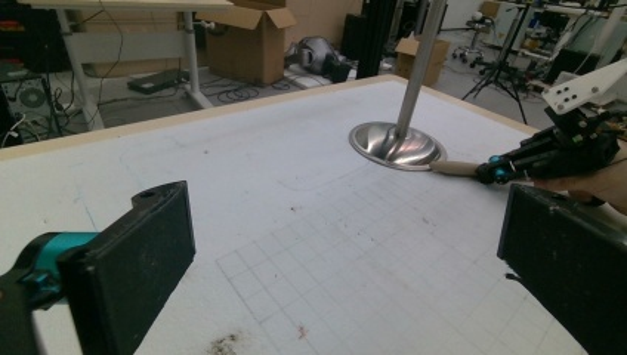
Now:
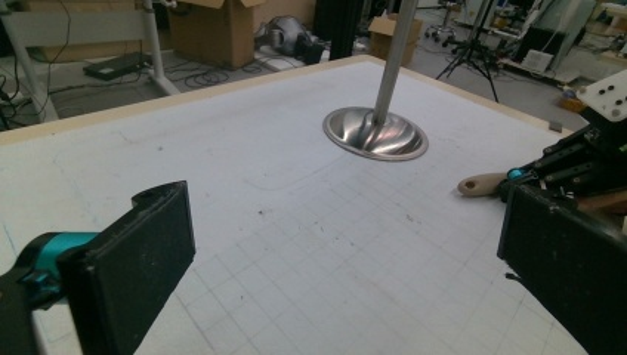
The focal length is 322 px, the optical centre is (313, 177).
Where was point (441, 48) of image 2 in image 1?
[468, 68]
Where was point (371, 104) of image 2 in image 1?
[394, 119]
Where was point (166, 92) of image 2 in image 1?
[200, 106]
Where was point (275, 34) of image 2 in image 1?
[304, 54]
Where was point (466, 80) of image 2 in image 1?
[493, 101]
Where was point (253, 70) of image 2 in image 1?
[282, 87]
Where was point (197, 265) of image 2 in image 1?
[238, 248]
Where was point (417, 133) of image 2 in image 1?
[437, 147]
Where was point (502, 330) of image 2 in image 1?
[505, 319]
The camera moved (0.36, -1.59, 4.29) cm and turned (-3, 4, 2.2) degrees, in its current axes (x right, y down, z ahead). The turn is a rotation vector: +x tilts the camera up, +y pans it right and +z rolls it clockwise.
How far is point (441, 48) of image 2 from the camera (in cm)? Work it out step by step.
Same point in image 1: (468, 68)
Lens distortion: small
Corrected for the turn = (468, 68) rotated by (3, -4, -2.2) degrees = (439, 47)
Parallax in x = 439 - 441 = -2 px, too small to triangulate
Depth: about 346.7 cm
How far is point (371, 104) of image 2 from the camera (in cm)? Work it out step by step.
Same point in image 1: (394, 119)
Lens distortion: small
Corrected for the turn = (394, 119) rotated by (3, -4, -2.2) degrees = (369, 100)
Parallax in y = 100 - 104 = -4 px, too small to triangulate
Depth: about 53.8 cm
